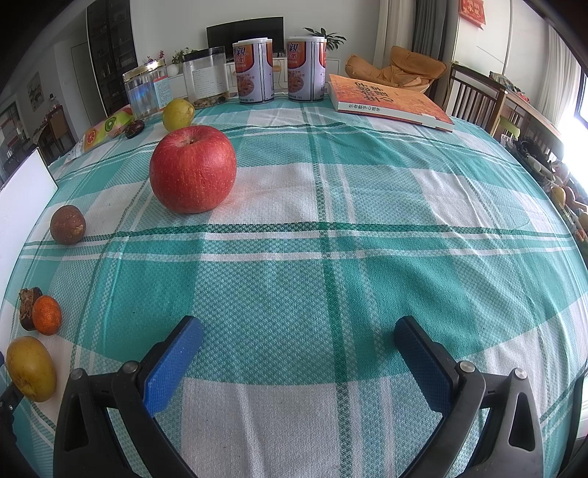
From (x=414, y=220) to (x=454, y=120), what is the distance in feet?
1.314

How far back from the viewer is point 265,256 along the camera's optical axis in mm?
135

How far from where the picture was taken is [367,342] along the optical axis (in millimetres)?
105

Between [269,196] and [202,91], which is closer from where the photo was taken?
[269,196]

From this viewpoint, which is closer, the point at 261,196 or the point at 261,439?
the point at 261,439

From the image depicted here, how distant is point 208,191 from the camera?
0.136 meters

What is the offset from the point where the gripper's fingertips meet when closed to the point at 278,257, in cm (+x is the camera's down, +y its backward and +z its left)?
(-3.4, -0.6, 1.2)

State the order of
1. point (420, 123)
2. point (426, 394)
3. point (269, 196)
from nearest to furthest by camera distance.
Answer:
point (426, 394) < point (269, 196) < point (420, 123)

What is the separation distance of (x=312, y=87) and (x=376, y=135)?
158 mm

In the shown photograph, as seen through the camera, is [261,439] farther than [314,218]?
No

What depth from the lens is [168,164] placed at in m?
0.118

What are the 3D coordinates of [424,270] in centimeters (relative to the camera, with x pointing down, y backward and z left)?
(1.1, -12.7, -8.0)

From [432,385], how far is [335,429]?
0.157 feet

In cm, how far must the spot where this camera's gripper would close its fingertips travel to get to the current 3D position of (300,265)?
2.9

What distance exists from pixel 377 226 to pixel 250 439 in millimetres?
149

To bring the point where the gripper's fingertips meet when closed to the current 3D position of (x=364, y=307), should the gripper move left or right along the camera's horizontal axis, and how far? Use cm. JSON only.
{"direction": "right", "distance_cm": 3.5}

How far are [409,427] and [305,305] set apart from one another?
0.087m

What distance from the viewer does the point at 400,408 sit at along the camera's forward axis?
0.083 m

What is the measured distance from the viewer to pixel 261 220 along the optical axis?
15.1 centimetres

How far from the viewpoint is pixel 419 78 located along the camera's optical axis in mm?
1043

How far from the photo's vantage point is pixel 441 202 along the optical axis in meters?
0.166

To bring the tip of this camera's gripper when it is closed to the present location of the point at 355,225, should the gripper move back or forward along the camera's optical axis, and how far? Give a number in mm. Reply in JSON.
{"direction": "forward", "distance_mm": 21}

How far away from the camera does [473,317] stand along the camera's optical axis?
10.6 centimetres

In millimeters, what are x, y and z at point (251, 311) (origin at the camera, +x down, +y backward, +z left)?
(31, -115, 24)

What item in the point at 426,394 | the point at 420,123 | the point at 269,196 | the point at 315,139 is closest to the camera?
the point at 426,394

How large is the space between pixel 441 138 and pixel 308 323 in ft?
1.089

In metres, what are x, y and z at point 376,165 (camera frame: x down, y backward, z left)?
(-0.083, -0.194, -0.075)
